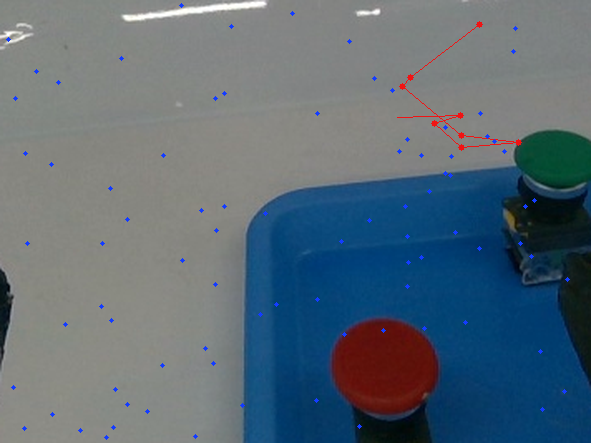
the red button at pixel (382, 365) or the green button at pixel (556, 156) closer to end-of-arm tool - The red button
